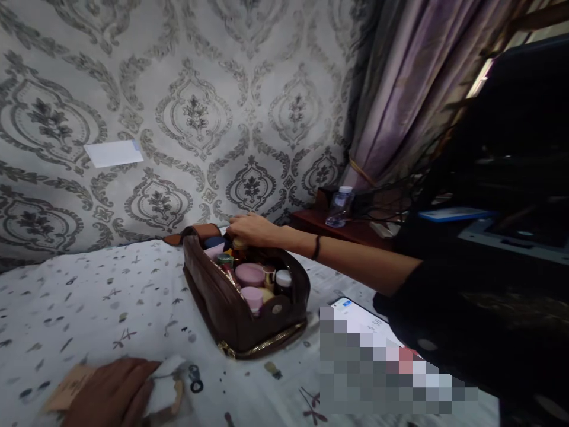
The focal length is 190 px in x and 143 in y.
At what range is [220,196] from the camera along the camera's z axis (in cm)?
64.7

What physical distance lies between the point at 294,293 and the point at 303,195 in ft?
2.201

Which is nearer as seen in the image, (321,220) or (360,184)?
(321,220)

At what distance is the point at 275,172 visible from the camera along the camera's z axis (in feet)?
2.466

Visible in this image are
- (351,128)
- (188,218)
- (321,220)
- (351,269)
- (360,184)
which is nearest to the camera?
(351,269)

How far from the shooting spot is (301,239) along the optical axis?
31.0cm

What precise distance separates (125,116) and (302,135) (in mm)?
583

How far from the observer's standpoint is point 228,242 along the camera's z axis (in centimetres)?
43.5

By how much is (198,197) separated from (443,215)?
0.609 metres

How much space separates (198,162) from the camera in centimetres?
53.7

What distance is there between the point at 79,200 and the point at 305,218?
31.52 inches

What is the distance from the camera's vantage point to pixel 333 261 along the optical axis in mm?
279

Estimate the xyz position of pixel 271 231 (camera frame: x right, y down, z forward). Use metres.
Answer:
(-0.024, 0.042, 0.332)

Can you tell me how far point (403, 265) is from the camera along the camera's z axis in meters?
0.244

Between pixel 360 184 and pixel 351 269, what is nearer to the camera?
pixel 351 269

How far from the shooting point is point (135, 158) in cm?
41.5

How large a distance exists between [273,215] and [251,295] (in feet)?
2.046

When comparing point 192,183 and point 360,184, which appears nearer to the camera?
point 192,183

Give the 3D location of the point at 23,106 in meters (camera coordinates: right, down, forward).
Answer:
(-0.525, -0.304, 0.227)

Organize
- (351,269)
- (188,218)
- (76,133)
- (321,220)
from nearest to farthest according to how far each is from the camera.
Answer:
(351,269)
(76,133)
(188,218)
(321,220)

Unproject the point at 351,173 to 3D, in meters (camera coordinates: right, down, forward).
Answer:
(0.267, -0.234, 0.985)

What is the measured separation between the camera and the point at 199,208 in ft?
2.033

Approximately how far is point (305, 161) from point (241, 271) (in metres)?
0.649
